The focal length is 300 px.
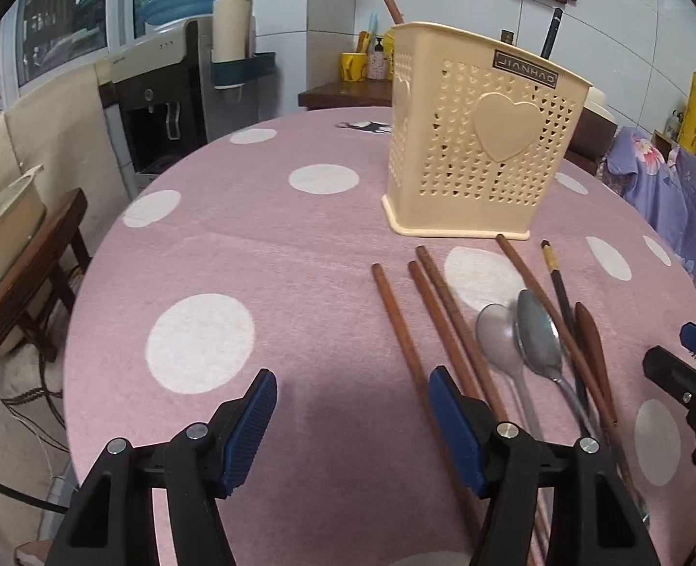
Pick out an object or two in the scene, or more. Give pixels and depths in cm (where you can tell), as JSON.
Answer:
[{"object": "water dispenser", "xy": [158, 95]}, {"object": "metal spoon", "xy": [537, 333], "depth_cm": 14.3}, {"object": "wooden stool", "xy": [31, 271]}, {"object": "clear spoon", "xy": [496, 338]}, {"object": "round table", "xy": [207, 242], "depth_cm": 21.3}, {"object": "cream perforated utensil holder", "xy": [478, 149], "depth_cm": 17.0}]

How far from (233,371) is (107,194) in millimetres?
877

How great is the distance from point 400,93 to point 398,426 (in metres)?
0.200

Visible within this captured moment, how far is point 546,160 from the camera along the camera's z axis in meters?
0.174

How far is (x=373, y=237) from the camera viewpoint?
219 mm

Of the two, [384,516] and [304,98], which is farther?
[304,98]

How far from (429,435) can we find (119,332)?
0.194 meters

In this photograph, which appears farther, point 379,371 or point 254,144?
point 254,144

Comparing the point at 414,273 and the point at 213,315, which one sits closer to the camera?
the point at 213,315

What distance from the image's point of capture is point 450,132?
0.530 ft

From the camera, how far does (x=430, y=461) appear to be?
0.112 m

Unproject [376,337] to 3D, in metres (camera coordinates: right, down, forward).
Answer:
(0.015, 0.029, 0.159)

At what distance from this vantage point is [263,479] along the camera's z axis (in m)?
0.105

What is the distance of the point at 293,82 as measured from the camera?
2.256ft

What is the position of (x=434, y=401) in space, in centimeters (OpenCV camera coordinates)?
(3.4, 4.6, 10.6)

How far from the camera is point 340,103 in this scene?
0.644 meters

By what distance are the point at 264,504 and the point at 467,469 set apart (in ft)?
0.285

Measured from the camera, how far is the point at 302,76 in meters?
0.671
